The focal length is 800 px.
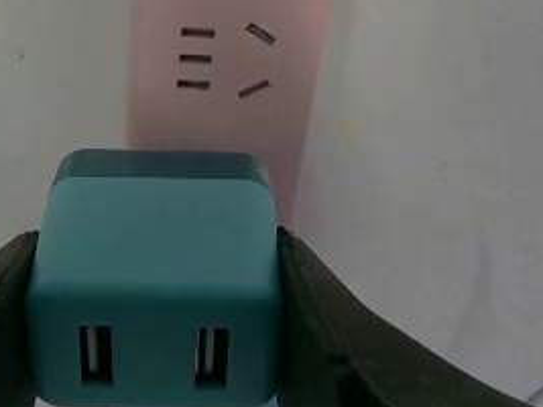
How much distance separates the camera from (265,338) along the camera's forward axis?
12.6 cm

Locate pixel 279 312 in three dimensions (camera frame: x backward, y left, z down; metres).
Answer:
(-0.125, -0.001, 0.017)

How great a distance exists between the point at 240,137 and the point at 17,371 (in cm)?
8.9

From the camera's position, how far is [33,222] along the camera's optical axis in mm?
227

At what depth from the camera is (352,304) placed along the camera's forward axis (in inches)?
4.24

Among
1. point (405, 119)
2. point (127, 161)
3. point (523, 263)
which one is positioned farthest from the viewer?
point (523, 263)

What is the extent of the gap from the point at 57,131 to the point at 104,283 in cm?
10.2

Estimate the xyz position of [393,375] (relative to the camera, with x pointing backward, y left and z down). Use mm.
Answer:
(-85, -12, 18)

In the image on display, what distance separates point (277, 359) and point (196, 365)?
1.3cm

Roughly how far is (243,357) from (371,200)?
0.12 metres

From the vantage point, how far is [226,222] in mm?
135

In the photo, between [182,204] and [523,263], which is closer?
[182,204]

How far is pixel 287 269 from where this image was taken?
0.13 m

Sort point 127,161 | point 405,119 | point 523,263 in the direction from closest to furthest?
point 127,161 < point 405,119 < point 523,263

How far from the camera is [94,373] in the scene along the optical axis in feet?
0.42

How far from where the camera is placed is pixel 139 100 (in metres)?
0.18

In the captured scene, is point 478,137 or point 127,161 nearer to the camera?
point 127,161

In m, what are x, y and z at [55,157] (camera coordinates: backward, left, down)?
(-0.217, 0.060, -0.013)

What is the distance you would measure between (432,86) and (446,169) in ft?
0.09

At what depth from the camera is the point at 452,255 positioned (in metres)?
0.26

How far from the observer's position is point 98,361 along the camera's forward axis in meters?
0.13

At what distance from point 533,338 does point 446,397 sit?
0.22m
